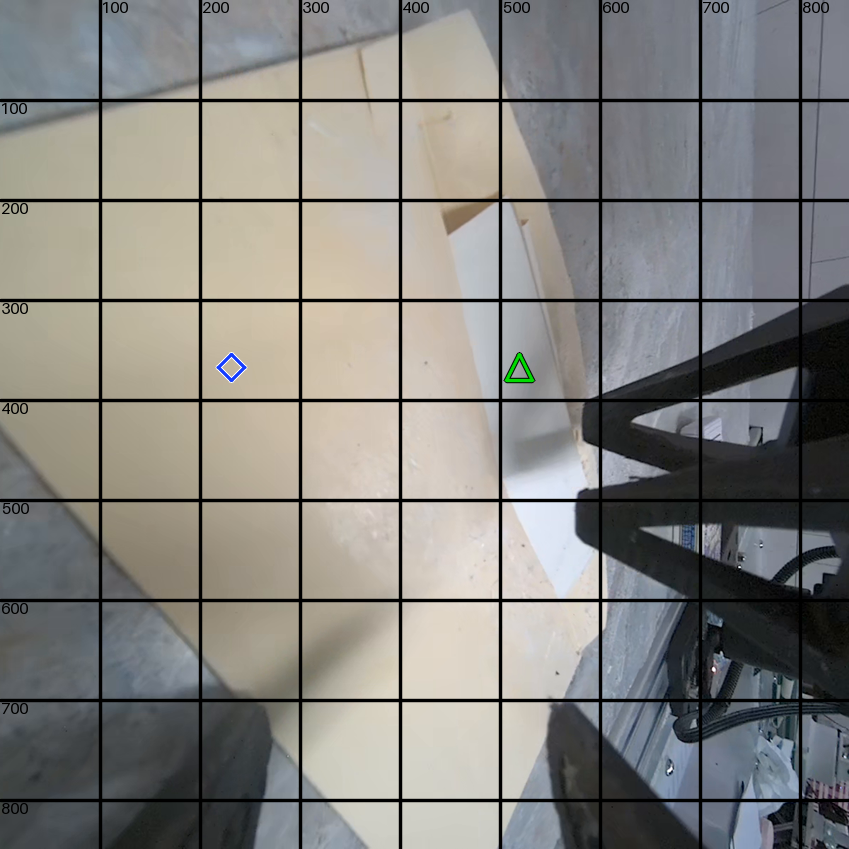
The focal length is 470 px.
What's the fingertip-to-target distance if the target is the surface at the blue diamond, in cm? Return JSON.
{"answer_cm": 7.3}
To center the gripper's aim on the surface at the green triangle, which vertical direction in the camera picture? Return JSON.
{"answer": "up"}
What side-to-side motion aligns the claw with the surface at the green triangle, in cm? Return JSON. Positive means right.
{"right_cm": 3.9}
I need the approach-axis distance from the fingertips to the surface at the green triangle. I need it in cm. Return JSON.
{"answer_cm": 9.2}
